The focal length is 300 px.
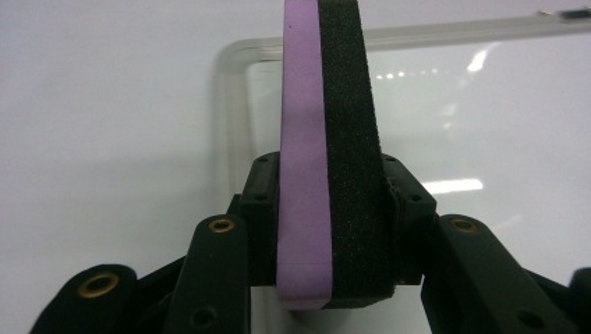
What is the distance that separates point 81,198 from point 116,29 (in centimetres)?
12.0

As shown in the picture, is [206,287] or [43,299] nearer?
[206,287]

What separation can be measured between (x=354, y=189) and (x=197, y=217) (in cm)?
9.0

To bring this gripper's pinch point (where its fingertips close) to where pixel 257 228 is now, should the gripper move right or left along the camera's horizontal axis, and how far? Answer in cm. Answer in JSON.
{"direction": "left", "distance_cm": 1.8}

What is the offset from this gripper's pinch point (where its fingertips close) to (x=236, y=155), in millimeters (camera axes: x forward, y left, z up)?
(26, 37, 13)

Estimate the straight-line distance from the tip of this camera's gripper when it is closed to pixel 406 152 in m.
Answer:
0.054

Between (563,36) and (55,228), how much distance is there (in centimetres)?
29.1

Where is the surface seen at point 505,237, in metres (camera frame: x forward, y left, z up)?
(0.124, -0.087, -0.029)

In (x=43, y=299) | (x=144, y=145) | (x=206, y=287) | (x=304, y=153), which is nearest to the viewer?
(x=206, y=287)

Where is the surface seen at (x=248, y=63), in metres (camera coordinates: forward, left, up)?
(0.166, 0.026, 0.057)

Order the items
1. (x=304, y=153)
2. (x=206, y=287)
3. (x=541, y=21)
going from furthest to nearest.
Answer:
(x=541, y=21) → (x=304, y=153) → (x=206, y=287)

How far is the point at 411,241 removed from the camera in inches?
2.72

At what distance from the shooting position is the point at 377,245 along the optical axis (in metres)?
0.069

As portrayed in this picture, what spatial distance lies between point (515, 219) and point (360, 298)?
10.0cm

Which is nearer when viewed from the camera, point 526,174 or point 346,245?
point 346,245

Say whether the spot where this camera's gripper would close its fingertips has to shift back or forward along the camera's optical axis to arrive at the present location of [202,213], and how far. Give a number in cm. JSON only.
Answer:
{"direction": "forward", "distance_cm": 2.5}

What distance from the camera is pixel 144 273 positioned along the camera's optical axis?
0.416 feet

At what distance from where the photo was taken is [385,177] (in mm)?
76

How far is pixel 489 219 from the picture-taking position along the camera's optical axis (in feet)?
0.418

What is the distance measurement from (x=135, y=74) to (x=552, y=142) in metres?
0.226

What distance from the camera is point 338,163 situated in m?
0.074

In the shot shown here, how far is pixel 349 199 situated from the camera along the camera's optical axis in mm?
72

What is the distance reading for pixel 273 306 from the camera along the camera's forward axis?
10.9 cm

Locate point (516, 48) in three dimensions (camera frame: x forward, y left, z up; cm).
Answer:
(17.4, -12.8, 6.9)

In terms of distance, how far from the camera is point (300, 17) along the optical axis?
0.099 metres

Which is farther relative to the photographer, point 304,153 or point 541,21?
point 541,21

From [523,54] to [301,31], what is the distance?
0.151m
